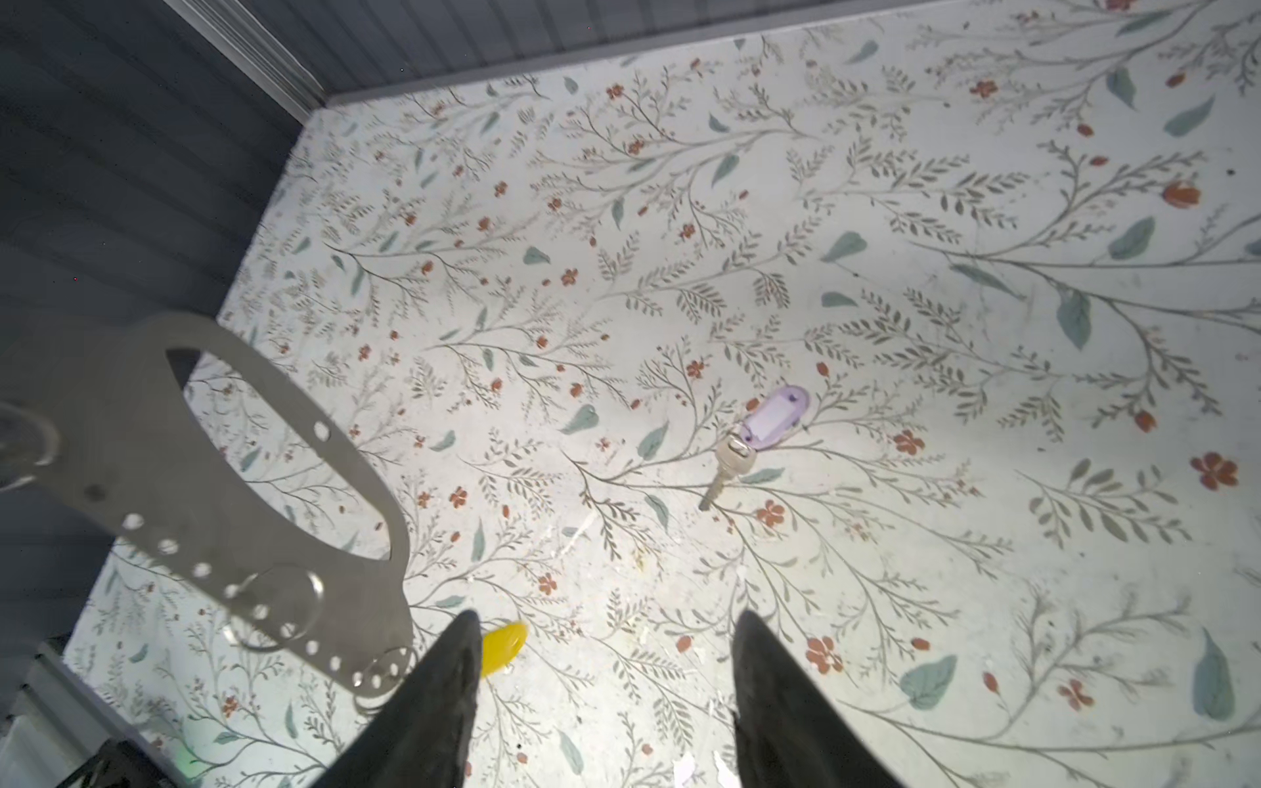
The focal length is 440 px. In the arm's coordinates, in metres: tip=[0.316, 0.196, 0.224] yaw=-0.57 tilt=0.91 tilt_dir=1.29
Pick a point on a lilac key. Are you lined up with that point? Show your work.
Lilac key: at (781, 412)
Going straight down, the gripper lands at: (728, 605)
Gap right in the picture: about 0.045 m
Gap up in the picture: about 0.111 m
Picture right, in the arm's axes = (cos(yaw), sin(yaw)) = (cos(-0.57), sin(-0.57)) = (0.842, -0.540)
Picture up, in the arm's axes = (-sin(yaw), cos(yaw)) = (0.540, 0.842)
Move = gap right * picture right + gap up * picture up = 0.045 * (0.842, -0.540) + 0.111 * (0.540, 0.842) = (0.098, 0.069) m
New position = tip + move = (0.316, 0.196) + (0.098, 0.069) = (0.414, 0.265) m
Distance to move = sqrt(0.098^2 + 0.069^2) = 0.120 m
Lined up (within 0.02 m)? 0.120 >= 0.02, so no
